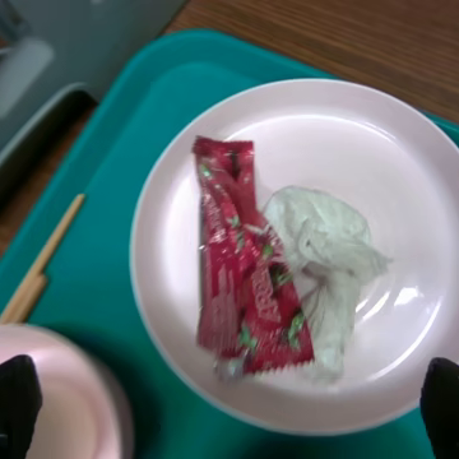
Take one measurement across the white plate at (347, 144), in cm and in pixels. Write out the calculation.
Physical size ≈ 18.1 cm
Edges: (181, 376), (444, 134)
Size in the image = √((444 - 181)² + (376 - 134)²) = 357 px
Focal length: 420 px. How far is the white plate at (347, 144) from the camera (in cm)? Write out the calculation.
Distance from the camera = focal length × physical size / size in the image = 420 × 18.1 / 357 = 21.3 cm
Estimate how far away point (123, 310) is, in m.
0.243
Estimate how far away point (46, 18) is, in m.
0.220
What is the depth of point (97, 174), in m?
0.267
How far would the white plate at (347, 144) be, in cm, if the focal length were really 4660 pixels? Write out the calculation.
Distance from the camera = focal length × physical size / size in the image = 4660 × 18.1 / 357 = 236.3 cm
